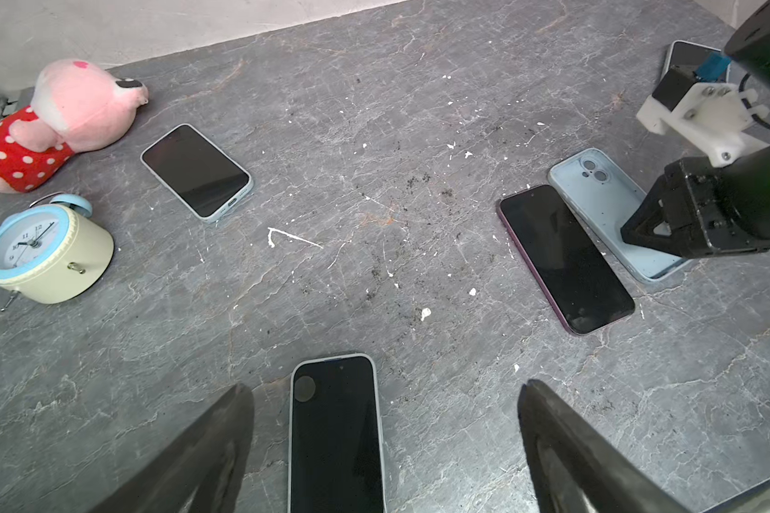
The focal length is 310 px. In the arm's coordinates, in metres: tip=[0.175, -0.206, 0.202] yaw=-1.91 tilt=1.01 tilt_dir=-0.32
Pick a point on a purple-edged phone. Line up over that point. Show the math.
Purple-edged phone: at (566, 258)
Spot straight below the gripper: (387, 422)
Error right in the picture ≈ 0.183 m
Error up in the picture ≈ 0.134 m
Picture right, in the arm's axes = (cos(yaw), sin(yaw)) = (cos(-1.91), sin(-1.91)) = (-0.333, -0.943)
Picture up, in the arm's axes = (-sin(yaw), cos(yaw)) = (0.943, -0.333)
Move = error right · picture right + error up · picture up = 0.183 · (-0.333, -0.943) + 0.134 · (0.943, -0.333) = (0.065, -0.217) m
Target = tip + move = (0.175, -0.206) + (0.065, -0.217) = (0.240, -0.423) m
Distance to move = √(0.065² + (-0.217)²) = 0.227 m
Lined up to begin with (within 0.02 m)? 0.227 ≥ 0.02, so no
